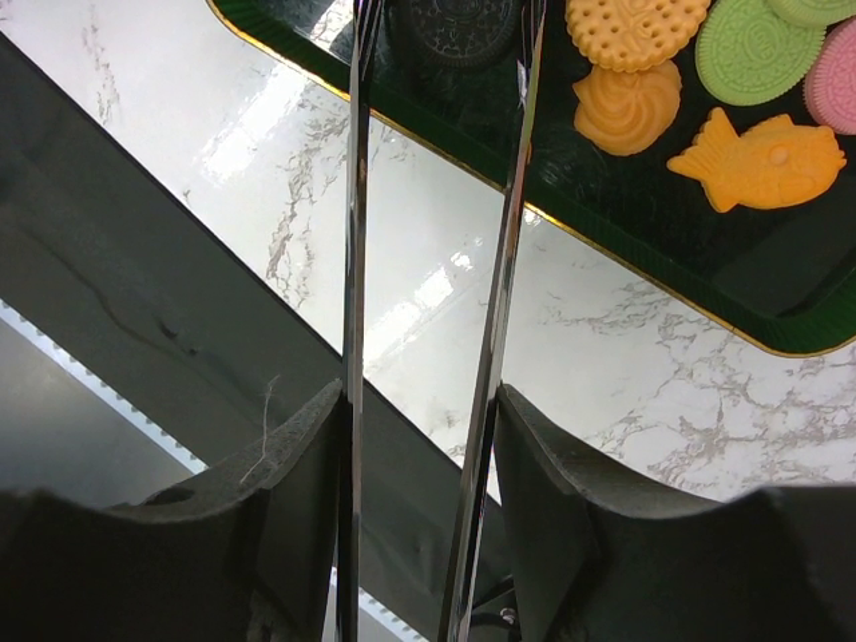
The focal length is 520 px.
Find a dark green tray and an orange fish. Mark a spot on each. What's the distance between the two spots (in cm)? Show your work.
Dark green tray: pixel (771, 274), depth ~ 23.6 cm
Orange fish: pixel (783, 163), depth ~ 20.2 cm
Difference in the image plane ~ 4.4 cm
Depth difference = 23.6 - 20.2 = 3.4 cm
Straight-line distance = sqrt(difference in the image plane**2 + depth difference**2) = sqrt(4.4**2 + 3.4**2) = 5.6 cm
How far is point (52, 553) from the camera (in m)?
0.036
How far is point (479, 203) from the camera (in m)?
0.240
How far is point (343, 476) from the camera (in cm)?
13.0
